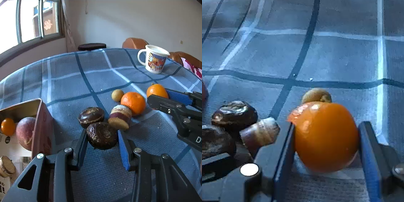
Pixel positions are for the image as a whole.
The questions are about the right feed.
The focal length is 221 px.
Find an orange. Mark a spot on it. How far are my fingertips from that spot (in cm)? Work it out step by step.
Where the fingertips would meet: pixel (326, 132), depth ≈ 12.9 cm
Orange: pixel (326, 137), depth ≈ 10.4 cm
Ahead = object depth − fingertip depth = 10.4 − 12.9 = -2.5 cm
Right of the fingertips ≈ 0.0 cm
Down from the fingertips ≈ -0.5 cm
Distance = √(ahead² + right² + down²) = √((-2.5)² + 0.0² + (-0.5)²) = 2.5 cm
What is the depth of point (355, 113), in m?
0.201
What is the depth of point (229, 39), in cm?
34.3
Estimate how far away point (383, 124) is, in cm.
17.8
